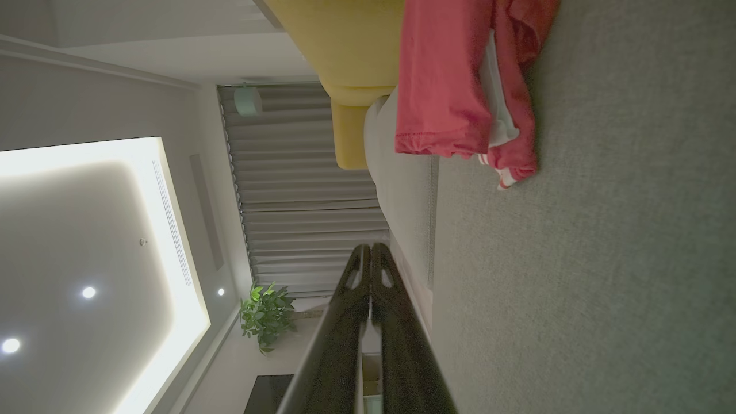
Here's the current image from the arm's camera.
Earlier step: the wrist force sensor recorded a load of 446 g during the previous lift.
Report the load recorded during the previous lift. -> 446 g
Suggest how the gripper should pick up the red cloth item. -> Pinch a folded edge and lift gently
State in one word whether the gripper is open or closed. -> Closed
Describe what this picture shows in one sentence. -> A sideways view of a living room shows dark gripper fingers above a grey fabric surface with a folded red cloth item, with yellow cushions, grey curtains, a green plant and a lit ceiling beyond.
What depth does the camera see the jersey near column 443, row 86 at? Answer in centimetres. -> 19 cm
